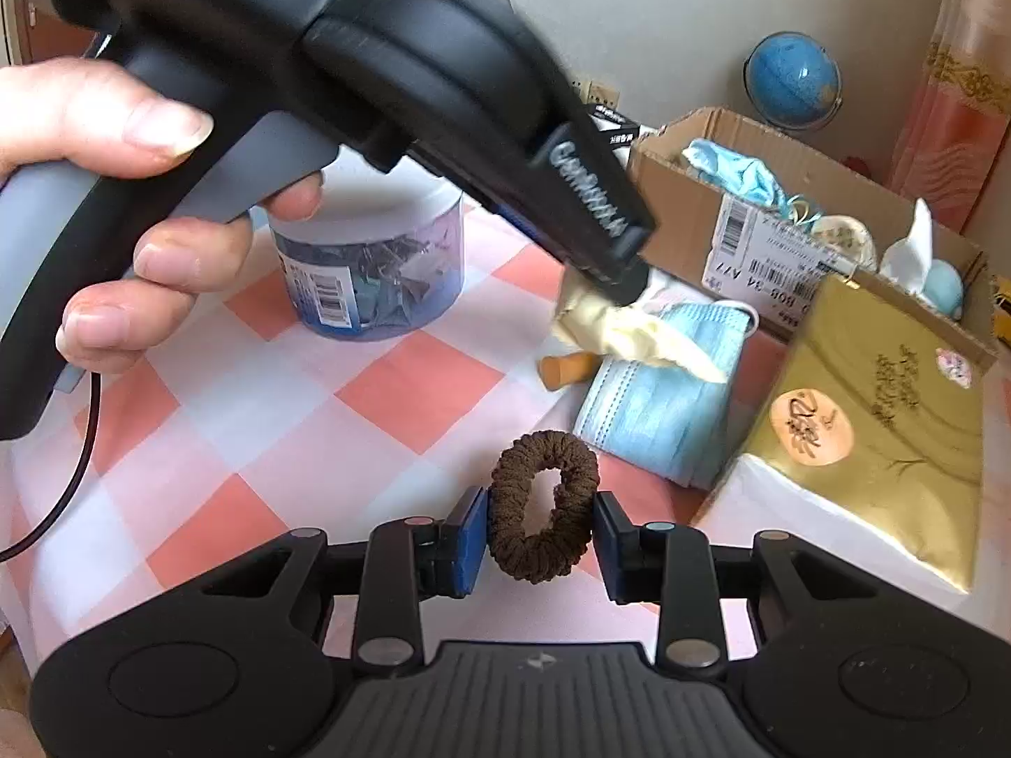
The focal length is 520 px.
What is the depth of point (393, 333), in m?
0.247
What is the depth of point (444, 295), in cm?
25.9
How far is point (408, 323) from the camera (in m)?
0.248
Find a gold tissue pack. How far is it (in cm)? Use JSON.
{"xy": [871, 417], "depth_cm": 15.4}
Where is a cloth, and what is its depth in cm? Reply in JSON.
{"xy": [253, 426], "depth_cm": 20.4}
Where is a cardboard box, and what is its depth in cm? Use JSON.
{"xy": [688, 212], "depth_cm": 26.0}
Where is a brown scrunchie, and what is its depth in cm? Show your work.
Location: (544, 555)
Edges: (529, 580), (553, 430)
Apparent span = sqrt((553 - 529)^2 + (580 - 430)^2) = 152 px
Real span ≈ 3.9 cm
Depth = focal length * real span / apparent span = 520 * 3.9 / 152 = 13.3 cm
